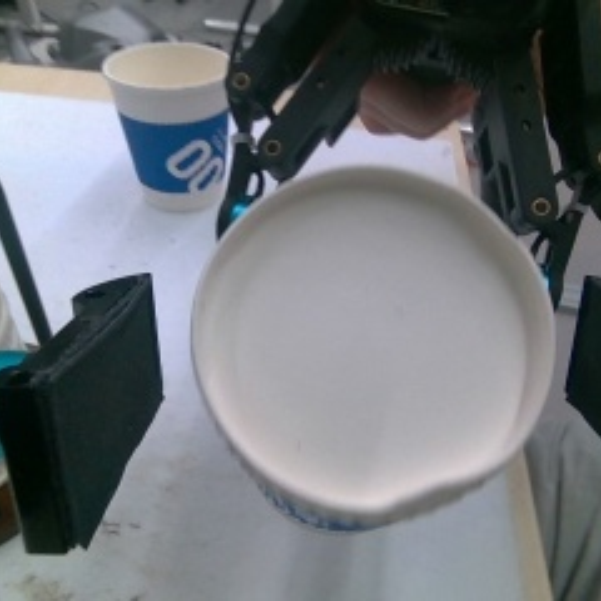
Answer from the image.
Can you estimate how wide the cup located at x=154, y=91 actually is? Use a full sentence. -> A gripper closing on the cup located at x=154, y=91 needs an opening of about 6.2 centimeters.
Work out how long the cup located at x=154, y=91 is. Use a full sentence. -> Measured end to end, the cup located at x=154, y=91 is approximately 10.6 centimeters.
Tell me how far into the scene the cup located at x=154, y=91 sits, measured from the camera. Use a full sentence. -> The cup located at x=154, y=91 lies at roughly 30.7 centimeters from the camera.
